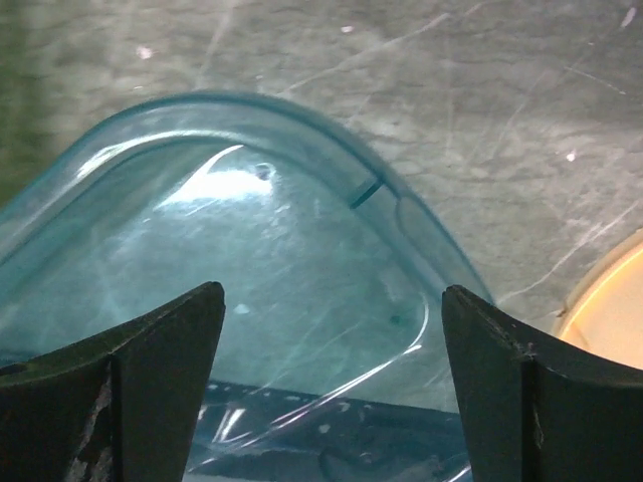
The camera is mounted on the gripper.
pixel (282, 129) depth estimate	22.9 centimeters
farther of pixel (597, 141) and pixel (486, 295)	pixel (486, 295)
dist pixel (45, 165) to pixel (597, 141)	30.0 centimeters
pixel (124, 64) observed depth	21.9 centimeters
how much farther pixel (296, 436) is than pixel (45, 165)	10.5 centimeters
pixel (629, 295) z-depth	25.9 centimeters
